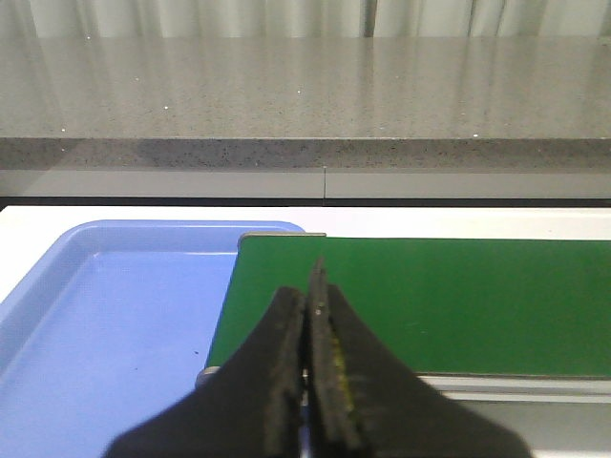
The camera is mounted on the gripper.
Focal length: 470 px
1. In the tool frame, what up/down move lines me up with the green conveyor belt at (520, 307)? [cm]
Move the gripper 11.3 centimeters down.
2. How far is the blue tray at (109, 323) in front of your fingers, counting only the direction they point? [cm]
Something like 26.2 centimeters.
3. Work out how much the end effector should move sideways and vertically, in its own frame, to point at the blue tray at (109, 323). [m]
It's 0.170 meters left and 0.169 meters down.
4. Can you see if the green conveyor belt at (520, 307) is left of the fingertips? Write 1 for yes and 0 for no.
0
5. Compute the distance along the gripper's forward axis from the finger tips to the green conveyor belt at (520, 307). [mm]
That'd be 194 millimeters.
